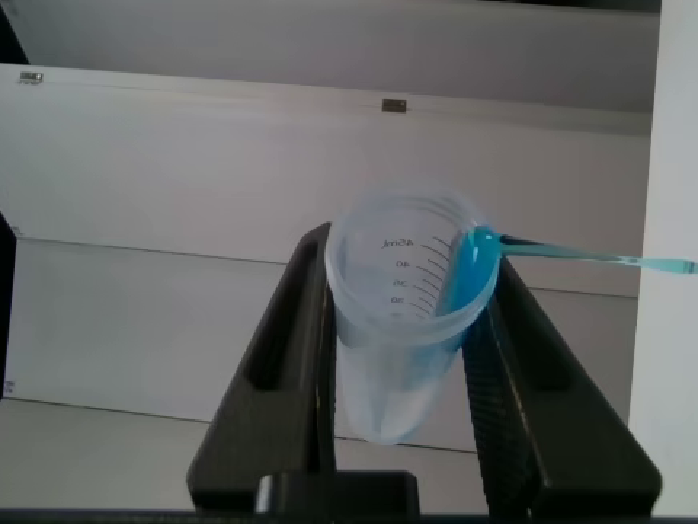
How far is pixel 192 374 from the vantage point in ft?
3.761

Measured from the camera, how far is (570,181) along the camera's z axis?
0.881 meters

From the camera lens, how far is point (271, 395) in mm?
76

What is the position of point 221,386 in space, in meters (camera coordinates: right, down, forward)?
(-0.308, 0.302, 1.141)

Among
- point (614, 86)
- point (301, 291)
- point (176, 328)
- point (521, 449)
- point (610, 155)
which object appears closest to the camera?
point (521, 449)

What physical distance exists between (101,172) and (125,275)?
27.6 cm

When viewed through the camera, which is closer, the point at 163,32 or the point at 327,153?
the point at 327,153

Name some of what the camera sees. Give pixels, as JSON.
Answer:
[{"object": "thin blue stream", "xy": [620, 262]}]

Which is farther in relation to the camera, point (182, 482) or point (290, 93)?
point (182, 482)

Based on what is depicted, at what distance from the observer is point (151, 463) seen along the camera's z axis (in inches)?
42.70

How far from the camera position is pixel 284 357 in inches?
3.30

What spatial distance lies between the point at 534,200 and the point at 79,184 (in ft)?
3.148

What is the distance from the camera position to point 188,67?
3.487 feet

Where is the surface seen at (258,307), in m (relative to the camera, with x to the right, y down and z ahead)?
(-0.217, 0.110, 1.129)

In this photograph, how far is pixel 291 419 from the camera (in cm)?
7.2

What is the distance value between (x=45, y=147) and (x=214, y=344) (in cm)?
55.7

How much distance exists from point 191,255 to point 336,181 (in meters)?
0.431

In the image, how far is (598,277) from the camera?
40.61 inches
